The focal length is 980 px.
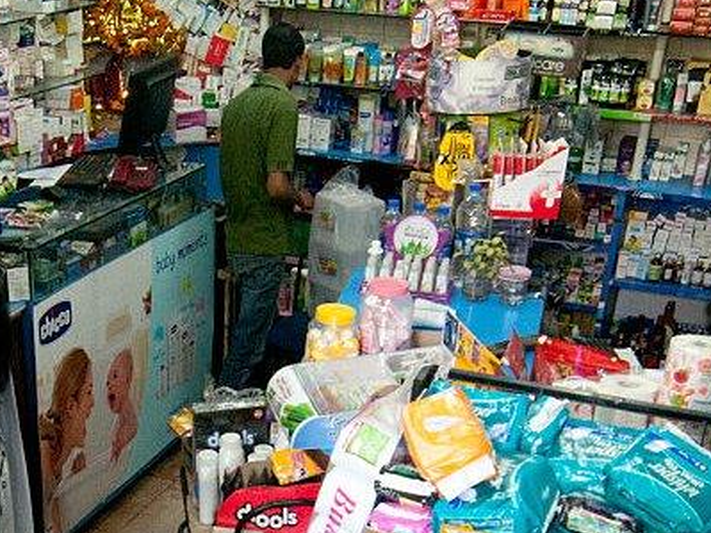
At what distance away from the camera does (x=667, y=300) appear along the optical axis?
21.4 ft

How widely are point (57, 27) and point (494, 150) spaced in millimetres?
3685

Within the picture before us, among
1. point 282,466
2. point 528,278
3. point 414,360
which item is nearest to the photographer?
point 282,466

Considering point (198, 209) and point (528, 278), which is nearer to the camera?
point (528, 278)

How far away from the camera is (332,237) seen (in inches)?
223

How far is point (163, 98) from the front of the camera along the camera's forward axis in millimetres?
4963

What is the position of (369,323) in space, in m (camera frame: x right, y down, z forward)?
(0.05, 0.19, 3.32)

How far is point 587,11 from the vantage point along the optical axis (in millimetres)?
6160

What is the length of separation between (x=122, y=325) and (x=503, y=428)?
10.0 ft

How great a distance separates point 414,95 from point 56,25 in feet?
9.33

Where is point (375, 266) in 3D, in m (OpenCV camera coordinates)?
(0.08, 0.00, 4.06)

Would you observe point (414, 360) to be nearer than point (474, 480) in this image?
No

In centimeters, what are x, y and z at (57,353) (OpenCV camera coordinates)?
(-129, 38, 427)

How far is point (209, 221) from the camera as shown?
5351 millimetres

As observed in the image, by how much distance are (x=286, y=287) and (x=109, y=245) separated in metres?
1.17

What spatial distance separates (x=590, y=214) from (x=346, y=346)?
377cm

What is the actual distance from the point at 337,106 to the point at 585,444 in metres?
5.30

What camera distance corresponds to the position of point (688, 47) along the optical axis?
6289 mm

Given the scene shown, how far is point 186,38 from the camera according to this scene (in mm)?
7233

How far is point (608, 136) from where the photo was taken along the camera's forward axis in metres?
6.59

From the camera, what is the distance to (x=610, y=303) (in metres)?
6.53

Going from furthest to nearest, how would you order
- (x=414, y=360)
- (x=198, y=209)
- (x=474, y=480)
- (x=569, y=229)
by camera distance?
1. (x=569, y=229)
2. (x=198, y=209)
3. (x=414, y=360)
4. (x=474, y=480)

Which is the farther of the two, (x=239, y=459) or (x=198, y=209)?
(x=198, y=209)
